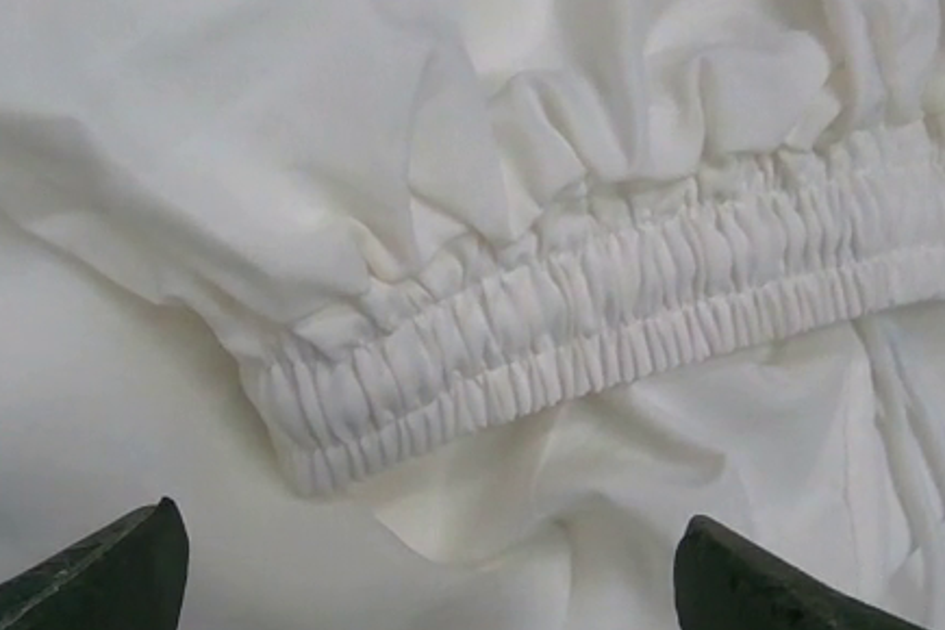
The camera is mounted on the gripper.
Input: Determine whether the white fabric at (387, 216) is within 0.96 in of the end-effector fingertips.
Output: No
